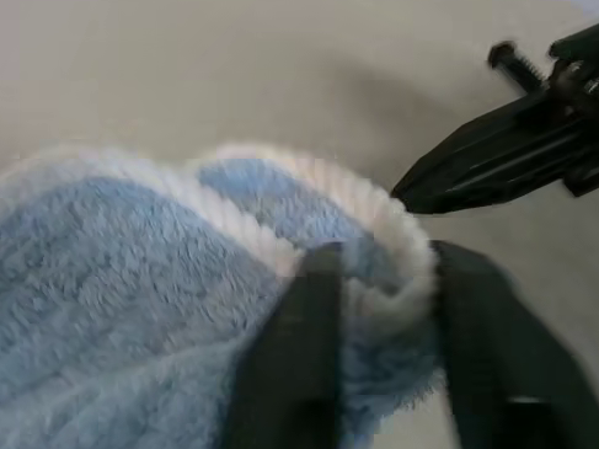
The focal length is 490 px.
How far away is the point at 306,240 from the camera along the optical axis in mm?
113

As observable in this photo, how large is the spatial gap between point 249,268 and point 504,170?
4.10 inches

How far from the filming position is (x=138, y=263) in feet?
0.338

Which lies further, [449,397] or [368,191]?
[368,191]

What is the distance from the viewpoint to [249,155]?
12.8 cm

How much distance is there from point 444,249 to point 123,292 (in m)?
0.064

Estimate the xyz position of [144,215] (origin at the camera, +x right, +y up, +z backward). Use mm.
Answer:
(-33, 2, -107)

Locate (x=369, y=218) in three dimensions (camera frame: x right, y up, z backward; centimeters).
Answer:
(1.6, 0.1, -11.0)

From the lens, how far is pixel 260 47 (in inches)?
10.63

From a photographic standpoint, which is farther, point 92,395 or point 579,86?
point 579,86

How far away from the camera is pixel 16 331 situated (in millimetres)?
96

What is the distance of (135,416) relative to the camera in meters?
0.082

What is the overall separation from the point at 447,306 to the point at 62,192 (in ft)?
0.274

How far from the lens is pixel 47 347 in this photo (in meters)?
0.094

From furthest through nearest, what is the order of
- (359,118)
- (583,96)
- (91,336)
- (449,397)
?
(359,118)
(583,96)
(91,336)
(449,397)

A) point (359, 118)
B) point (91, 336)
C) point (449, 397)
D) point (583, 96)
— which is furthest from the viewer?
point (359, 118)

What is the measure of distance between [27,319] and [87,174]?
0.033 m

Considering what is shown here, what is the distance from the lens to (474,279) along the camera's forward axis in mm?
75

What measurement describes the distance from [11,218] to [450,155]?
0.133 meters

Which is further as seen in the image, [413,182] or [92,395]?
[413,182]

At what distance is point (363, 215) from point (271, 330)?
0.048 metres

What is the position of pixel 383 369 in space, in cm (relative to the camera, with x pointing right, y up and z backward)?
(1.5, -2.6, -8.5)

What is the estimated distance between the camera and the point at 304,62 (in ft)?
0.894
